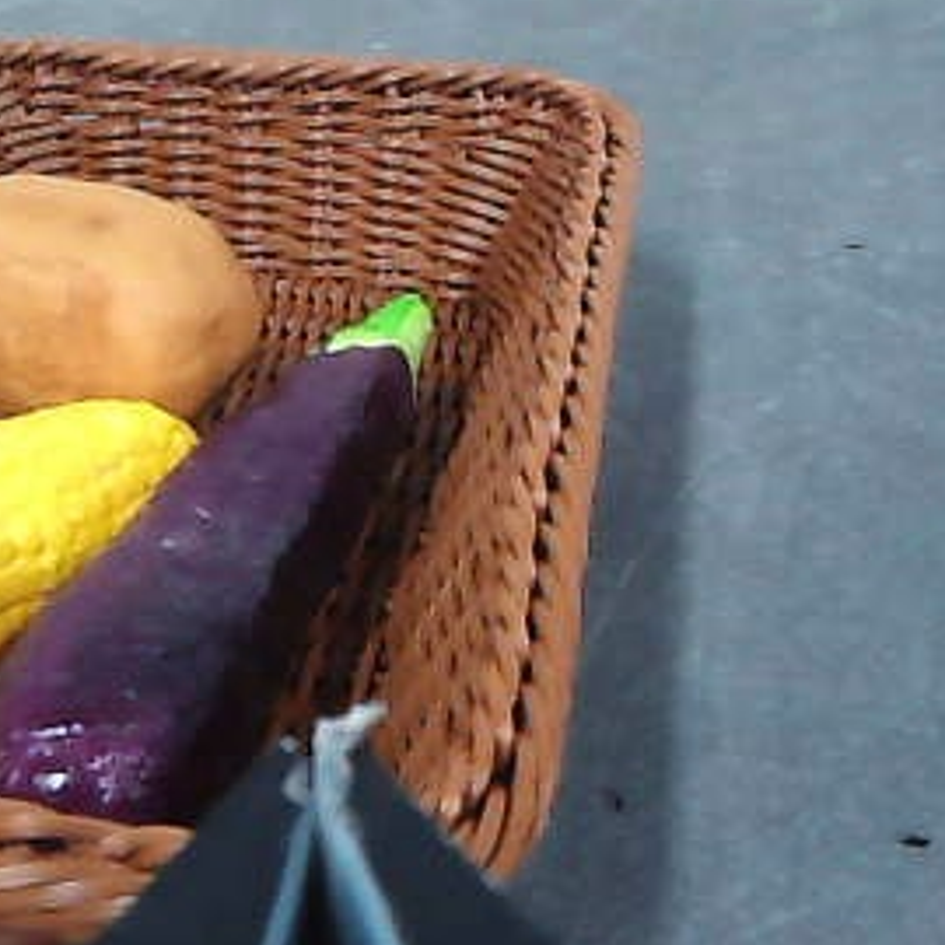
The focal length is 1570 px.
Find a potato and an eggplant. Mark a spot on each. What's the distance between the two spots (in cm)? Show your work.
Potato: at (33, 292), depth ≈ 32.1 cm
Eggplant: at (141, 684), depth ≈ 23.7 cm
Difference in the image plane ≈ 7.6 cm
Depth difference = 32.1 − 23.7 = 8.4 cm
Distance = √(difference in the image plane² + depth difference²) = √(7.6² + 8.4²) = 11.3 cm
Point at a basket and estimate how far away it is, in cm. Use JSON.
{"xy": [358, 180], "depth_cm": 42.4}
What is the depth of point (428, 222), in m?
0.42
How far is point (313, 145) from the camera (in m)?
0.42
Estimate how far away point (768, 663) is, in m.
0.32
